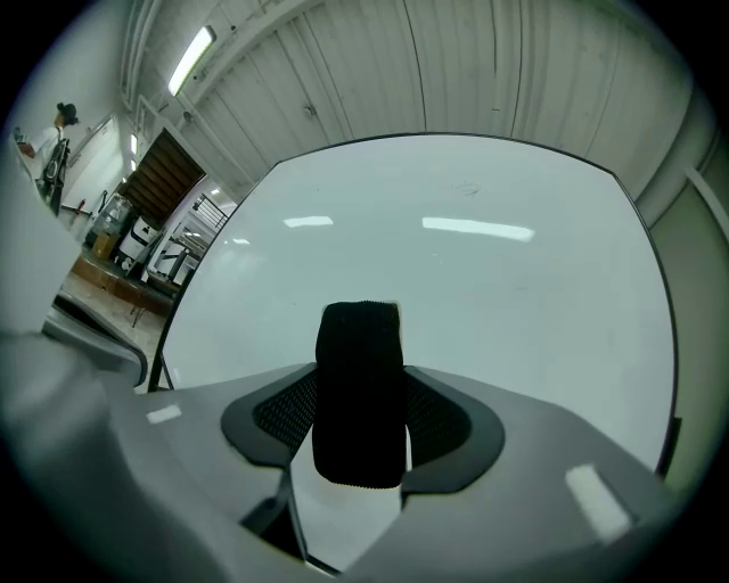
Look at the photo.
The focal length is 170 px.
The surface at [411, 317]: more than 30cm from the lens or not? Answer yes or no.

No.

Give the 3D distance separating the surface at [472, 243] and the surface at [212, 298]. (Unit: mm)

Looks like 512mm.

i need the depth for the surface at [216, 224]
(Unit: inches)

Around 121.5in.

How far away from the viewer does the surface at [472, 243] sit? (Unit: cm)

Around 18.9cm.

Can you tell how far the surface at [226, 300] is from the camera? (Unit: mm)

It's 301mm away.

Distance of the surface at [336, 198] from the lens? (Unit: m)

Close to 0.314m.

